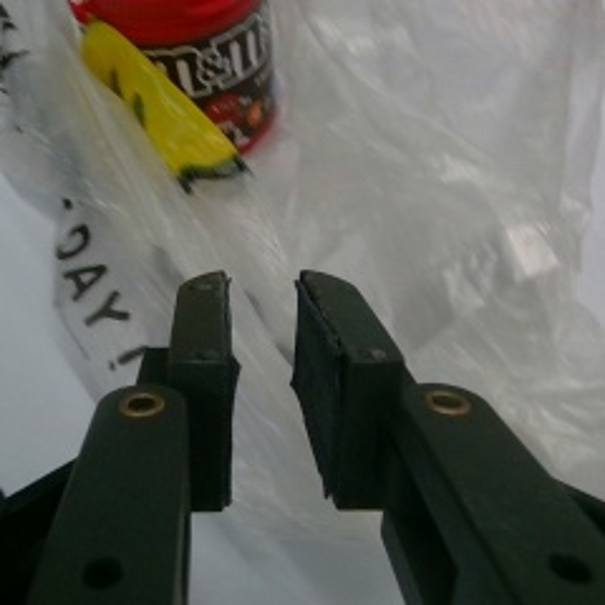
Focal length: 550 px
> Which horizontal direction must the tub at pixel (202, 49) itself travel to be centred in the picture?
right
> Is the packet at pixel (157, 107) less than 4.1 centimeters wide from edge to edge? Write 1 for yes and 0 for no.
1
> Would the packet at pixel (157, 107) have to shift to the right or to the left to be centred horizontally in the shot?
right
